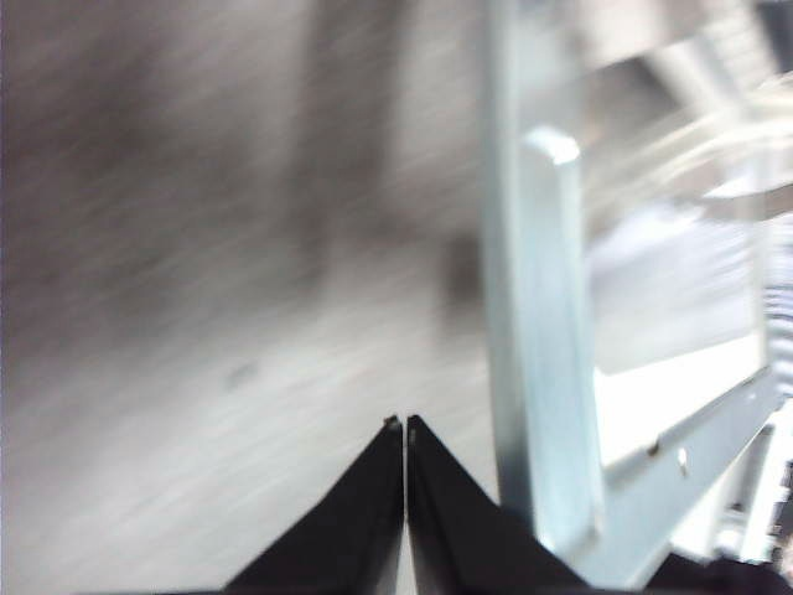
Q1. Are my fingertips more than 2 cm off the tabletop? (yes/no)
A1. yes

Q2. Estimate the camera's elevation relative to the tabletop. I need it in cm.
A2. 12.0

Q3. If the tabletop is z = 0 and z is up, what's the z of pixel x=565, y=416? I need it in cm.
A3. 6.2

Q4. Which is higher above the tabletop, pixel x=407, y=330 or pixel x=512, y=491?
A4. pixel x=512, y=491

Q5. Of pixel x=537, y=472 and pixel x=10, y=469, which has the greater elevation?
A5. pixel x=537, y=472

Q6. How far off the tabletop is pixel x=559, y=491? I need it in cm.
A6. 6.8

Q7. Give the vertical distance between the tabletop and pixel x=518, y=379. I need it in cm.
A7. 5.5

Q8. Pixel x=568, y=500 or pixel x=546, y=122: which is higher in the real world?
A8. pixel x=568, y=500

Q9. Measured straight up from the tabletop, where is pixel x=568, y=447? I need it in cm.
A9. 6.5

